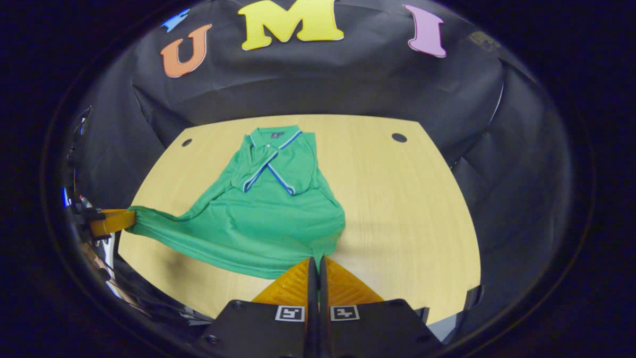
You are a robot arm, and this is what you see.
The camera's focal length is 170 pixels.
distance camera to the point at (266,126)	0.60 meters
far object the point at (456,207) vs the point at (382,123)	the point at (382,123)
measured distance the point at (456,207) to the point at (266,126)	0.68 meters
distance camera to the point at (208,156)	0.48 meters
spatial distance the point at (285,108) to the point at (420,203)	0.60 meters
